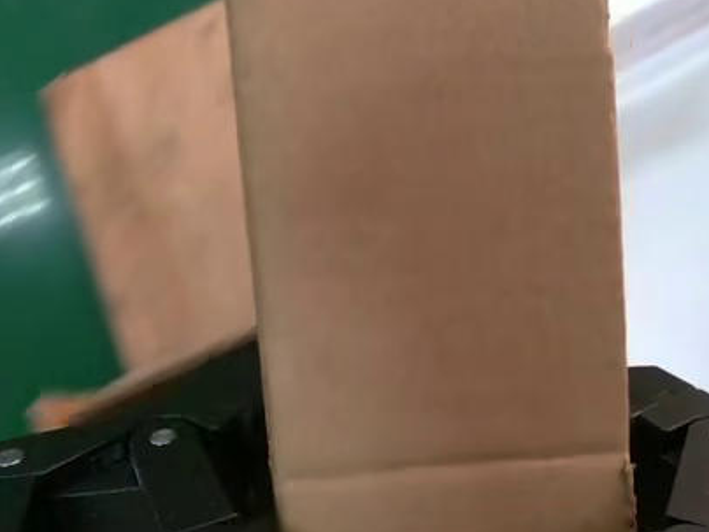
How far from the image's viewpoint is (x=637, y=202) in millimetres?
554

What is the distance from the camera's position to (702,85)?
1.801 ft

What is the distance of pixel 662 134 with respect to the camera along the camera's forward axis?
55.2cm

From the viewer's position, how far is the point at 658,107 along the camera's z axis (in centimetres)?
55.4

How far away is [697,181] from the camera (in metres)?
0.548

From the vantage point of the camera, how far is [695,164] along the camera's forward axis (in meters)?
0.548
